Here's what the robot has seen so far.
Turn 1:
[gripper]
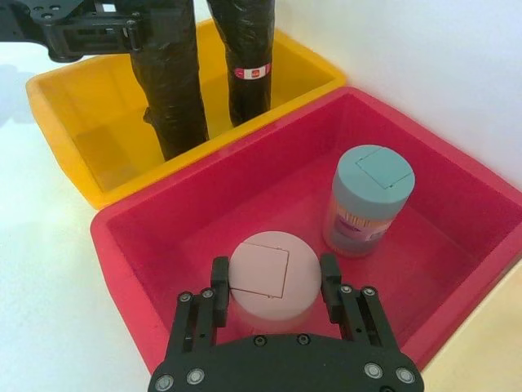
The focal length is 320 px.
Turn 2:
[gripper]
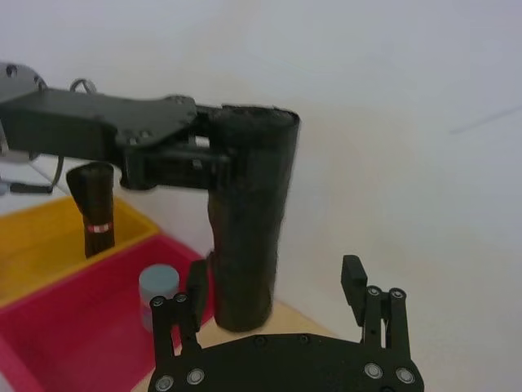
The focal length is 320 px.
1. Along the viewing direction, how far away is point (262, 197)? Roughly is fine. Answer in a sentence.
The depth is 16cm.
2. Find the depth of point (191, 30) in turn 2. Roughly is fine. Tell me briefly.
Somewhere near 38cm.
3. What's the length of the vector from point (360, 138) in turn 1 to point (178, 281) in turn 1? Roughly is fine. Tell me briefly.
About 20cm, straight-line.
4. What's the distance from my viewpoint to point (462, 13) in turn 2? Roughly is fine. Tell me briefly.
Estimated at 24cm.
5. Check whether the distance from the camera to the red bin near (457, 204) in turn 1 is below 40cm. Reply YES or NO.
YES
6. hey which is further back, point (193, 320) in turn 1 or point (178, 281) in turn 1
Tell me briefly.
Point (178, 281) in turn 1.
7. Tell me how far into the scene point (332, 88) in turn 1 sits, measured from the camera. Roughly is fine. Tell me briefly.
Approximately 28cm.
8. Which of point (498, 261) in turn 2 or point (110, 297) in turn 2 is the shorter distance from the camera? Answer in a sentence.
That would be point (498, 261) in turn 2.
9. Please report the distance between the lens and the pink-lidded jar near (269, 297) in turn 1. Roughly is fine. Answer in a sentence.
The pink-lidded jar near (269, 297) in turn 1 sits about 15cm away.
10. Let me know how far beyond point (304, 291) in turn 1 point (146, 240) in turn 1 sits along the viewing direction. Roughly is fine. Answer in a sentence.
Point (146, 240) in turn 1 is farther by 8cm.
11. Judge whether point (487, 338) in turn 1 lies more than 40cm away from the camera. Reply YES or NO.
NO
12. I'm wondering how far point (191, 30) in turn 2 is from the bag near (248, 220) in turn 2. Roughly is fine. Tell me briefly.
Straight line: 31cm.
